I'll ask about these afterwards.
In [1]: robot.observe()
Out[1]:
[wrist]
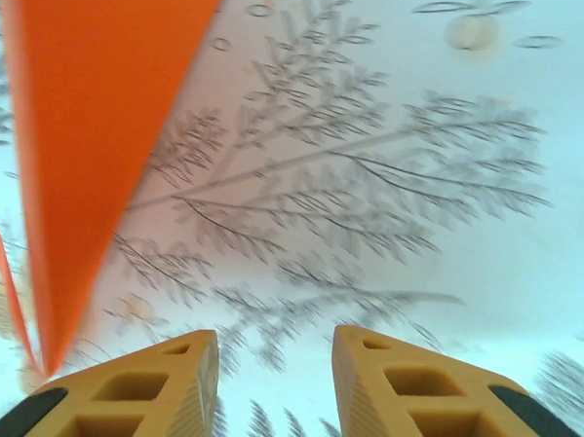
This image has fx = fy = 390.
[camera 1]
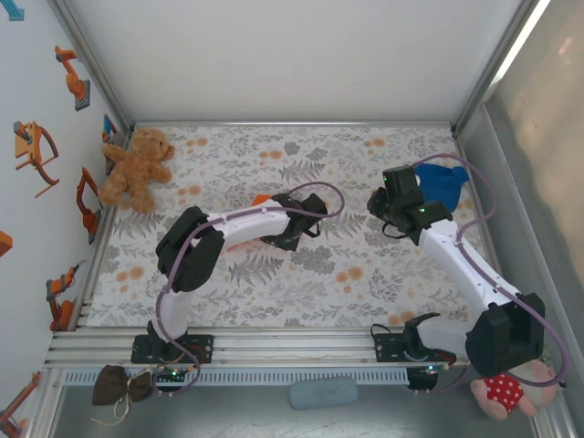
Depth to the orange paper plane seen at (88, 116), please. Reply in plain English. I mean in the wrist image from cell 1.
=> The depth of the orange paper plane seen at (88, 116) is 0.137 meters.
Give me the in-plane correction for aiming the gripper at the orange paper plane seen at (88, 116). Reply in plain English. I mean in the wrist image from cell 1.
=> Lining the jaws up with the orange paper plane seen at (88, 116) requires a translation of 0.067 meters left and 0.041 meters up.
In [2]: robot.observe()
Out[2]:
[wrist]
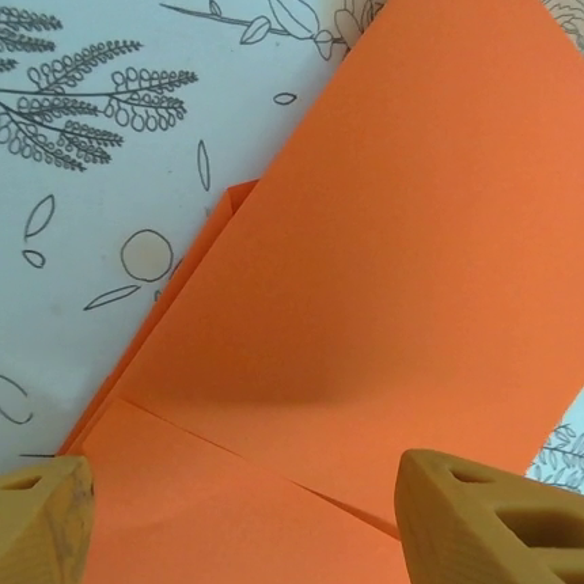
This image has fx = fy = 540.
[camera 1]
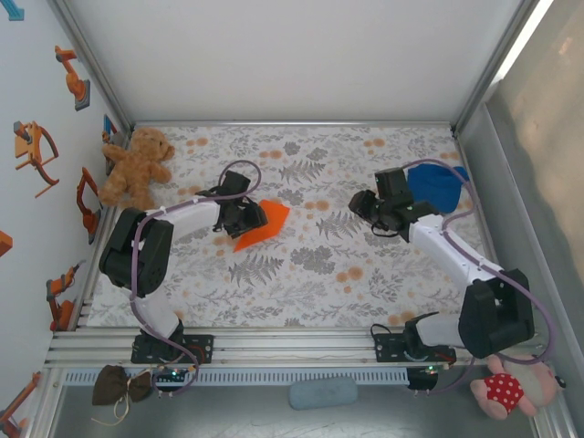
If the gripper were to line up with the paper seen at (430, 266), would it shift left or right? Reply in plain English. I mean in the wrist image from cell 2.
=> The paper seen at (430, 266) lies to the gripper's right.
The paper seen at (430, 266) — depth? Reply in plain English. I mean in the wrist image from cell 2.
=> The distance from the camera to the paper seen at (430, 266) is 0.110 meters.
